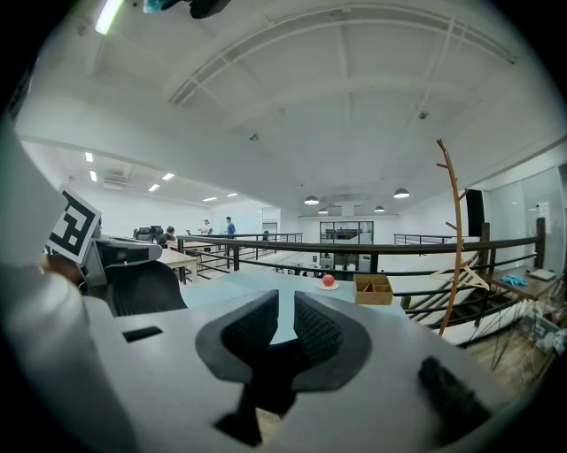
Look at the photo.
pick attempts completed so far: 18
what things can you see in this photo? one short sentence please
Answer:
there's a table, a chair, a small box, a round red item, a wooden pole, railings, ceiling lights and a few people in the background.
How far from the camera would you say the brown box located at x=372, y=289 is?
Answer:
The brown box located at x=372, y=289 sits about 0.61 meters away.
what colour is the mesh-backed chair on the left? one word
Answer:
black
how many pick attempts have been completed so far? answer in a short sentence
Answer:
18 pick attempts have been completed so far.
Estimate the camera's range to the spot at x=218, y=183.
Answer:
About 3.03 meters from the camera.
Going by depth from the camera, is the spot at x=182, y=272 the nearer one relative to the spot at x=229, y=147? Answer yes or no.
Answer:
yes
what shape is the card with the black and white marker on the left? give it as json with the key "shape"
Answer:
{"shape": "square"}
